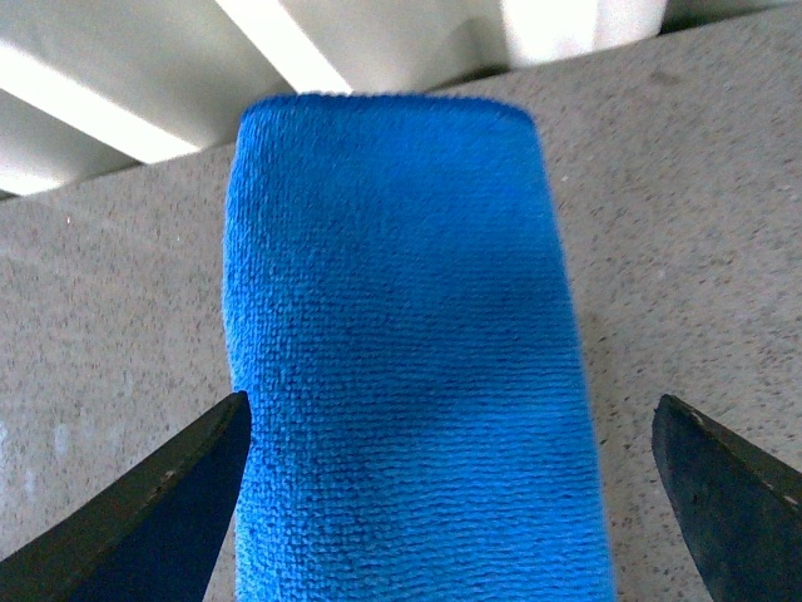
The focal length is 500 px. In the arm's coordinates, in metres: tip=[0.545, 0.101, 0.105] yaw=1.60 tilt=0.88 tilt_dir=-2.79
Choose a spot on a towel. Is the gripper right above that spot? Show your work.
Towel: at (402, 376)
Spot straight below the gripper: (479, 426)
Error right in the image: about -0.019 m
Error up in the image: about 0.013 m
Image right, in the arm's axes = (cos(yaw), sin(yaw)) = (cos(1.60), sin(1.60)) = (-0.029, 1.000)
Image up, in the arm's axes = (-sin(yaw), cos(yaw)) = (-1.000, -0.029)
Move = error right * image right + error up * image up = -0.019 * (-0.029, 1.000) + 0.013 * (-1.000, -0.029) = (-0.012, -0.019) m
New position = tip + move = (0.545, 0.101) + (-0.012, -0.019) = (0.533, 0.082) m
Distance to move = sqrt((-0.012)^2 + (-0.019)^2) = 0.022 m
Lined up (within 0.02 m)? 0.022 >= 0.02, so no
